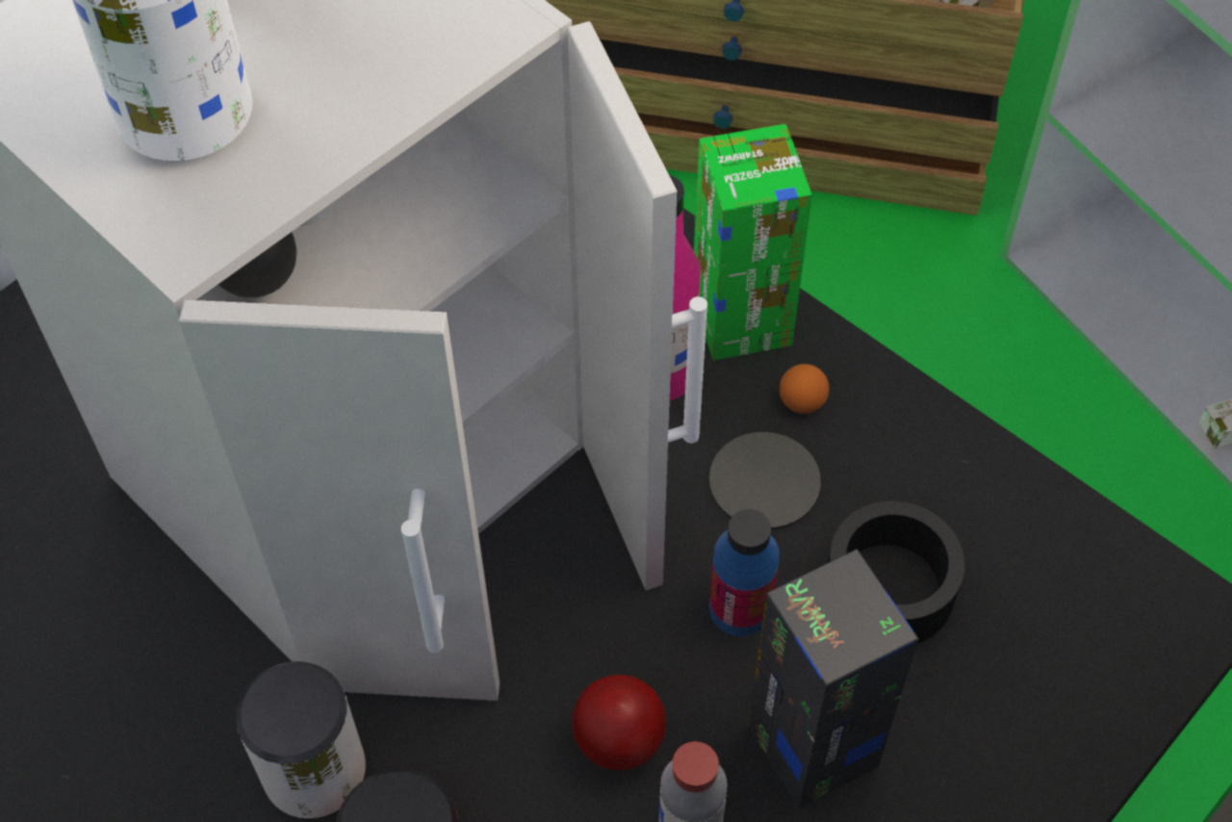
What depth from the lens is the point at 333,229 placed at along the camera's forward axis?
115.4cm

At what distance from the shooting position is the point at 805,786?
123.2 centimetres

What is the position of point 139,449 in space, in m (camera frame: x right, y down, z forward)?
(-0.337, 0.028, 1.259)

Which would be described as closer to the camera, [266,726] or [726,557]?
[266,726]

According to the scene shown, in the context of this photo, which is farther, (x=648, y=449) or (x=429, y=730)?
(x=429, y=730)

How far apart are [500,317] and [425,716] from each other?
0.298 metres

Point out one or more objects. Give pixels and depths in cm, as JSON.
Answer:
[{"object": "ball", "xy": [619, 722], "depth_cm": 123.5}, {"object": "coaster", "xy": [765, 477], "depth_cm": 141.2}]

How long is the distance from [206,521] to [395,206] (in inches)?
10.36

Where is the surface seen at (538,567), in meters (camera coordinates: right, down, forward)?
(-0.060, 0.121, 1.374)

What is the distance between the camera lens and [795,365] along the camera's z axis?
4.840ft

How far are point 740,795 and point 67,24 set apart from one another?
2.252ft

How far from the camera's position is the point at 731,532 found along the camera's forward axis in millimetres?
1247

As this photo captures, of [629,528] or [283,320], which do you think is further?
[629,528]

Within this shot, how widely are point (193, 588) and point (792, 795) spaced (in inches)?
18.88

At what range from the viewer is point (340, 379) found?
96.4 cm

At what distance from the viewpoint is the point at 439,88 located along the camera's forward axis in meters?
1.015

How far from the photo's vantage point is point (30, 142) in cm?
99.4

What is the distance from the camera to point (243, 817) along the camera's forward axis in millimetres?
1265
